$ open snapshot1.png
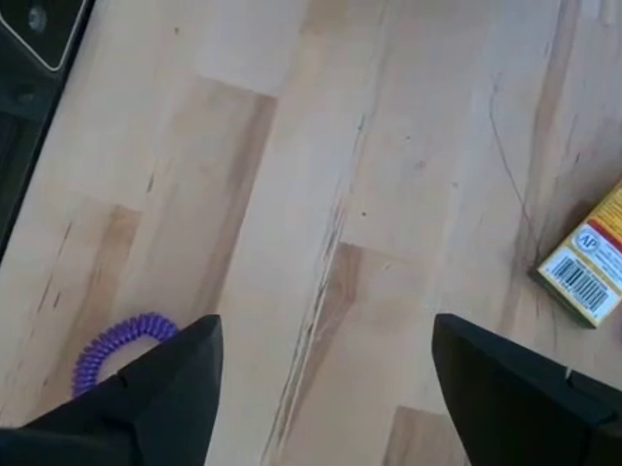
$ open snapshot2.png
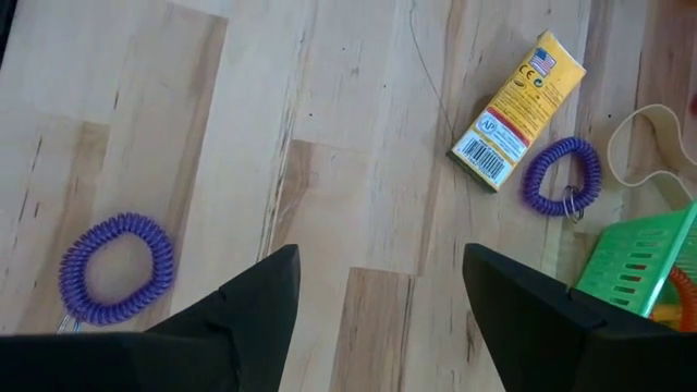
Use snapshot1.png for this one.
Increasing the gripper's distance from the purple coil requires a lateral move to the right.
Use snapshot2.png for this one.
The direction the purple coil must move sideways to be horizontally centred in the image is right.
